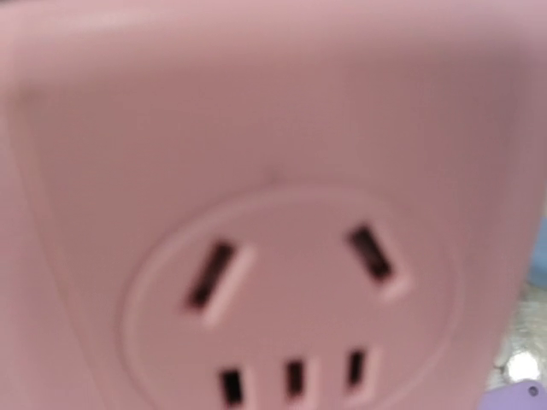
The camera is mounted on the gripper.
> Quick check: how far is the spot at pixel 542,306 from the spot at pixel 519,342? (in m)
0.030 m
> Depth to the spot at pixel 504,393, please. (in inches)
8.5 in
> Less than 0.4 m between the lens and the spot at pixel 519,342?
yes
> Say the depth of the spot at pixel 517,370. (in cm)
24.4 cm
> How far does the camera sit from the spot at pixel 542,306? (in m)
0.258 m
